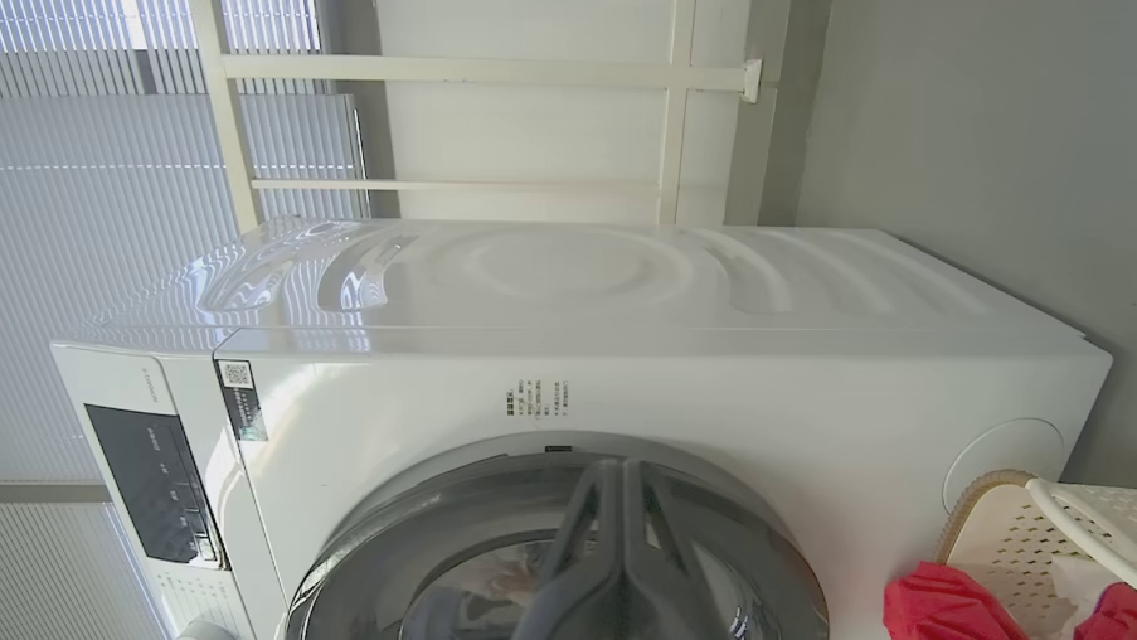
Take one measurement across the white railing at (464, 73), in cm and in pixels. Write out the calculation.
True size ≈ 83.3 cm
Endpoints: (206, 78), (759, 69)
Size in the image = √((759 − 206)² + (78 − 69)²) = 553 px
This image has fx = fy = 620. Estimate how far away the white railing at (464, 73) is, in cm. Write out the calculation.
Depth = focal length × true size / size in the image = 620 × 83.3 / 553 = 93.4 cm
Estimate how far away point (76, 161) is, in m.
1.03
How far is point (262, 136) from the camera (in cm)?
101.7
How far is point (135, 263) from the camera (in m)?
1.11
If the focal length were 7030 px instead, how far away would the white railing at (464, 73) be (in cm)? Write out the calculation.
Depth = focal length × true size / size in the image = 7030 × 83.3 / 553 = 1058.9 cm
